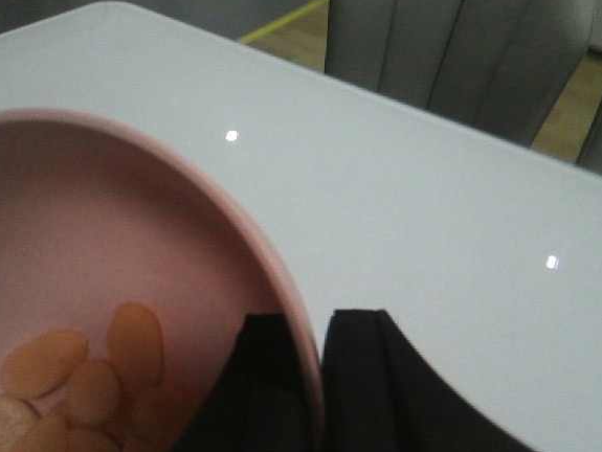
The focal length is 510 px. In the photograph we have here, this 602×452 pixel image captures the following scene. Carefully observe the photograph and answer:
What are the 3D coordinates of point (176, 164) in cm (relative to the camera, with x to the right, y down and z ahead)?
(-3.2, -1.6, 13.1)

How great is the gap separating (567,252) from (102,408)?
0.434 m

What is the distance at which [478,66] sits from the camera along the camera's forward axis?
99.1cm

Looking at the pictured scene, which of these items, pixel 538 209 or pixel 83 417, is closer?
pixel 83 417

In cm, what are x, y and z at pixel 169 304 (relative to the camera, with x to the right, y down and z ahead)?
(-4.2, 2.5, 16.4)

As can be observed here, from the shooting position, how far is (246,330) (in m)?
0.105

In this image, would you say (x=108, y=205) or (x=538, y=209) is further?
(x=538, y=209)

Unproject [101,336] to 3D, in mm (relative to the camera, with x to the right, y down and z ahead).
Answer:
(-64, 35, 168)

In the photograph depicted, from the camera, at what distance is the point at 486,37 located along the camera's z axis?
0.964m

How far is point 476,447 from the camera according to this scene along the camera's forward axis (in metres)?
0.070

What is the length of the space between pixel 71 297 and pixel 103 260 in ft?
0.054

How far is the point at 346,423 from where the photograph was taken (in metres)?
0.078

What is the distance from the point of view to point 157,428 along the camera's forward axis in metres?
0.157

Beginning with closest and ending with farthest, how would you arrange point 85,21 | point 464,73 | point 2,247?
point 2,247
point 85,21
point 464,73

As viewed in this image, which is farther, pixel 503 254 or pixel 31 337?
pixel 503 254

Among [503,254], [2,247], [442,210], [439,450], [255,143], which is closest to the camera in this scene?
[439,450]

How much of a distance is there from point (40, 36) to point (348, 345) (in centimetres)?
76.5

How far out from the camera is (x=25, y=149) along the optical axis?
0.446 ft

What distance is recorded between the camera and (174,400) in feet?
0.523

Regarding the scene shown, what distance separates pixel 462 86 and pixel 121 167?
99.9 cm

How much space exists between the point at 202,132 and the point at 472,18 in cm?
66.7

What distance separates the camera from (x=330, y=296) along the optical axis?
405 mm

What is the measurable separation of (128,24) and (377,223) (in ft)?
1.714
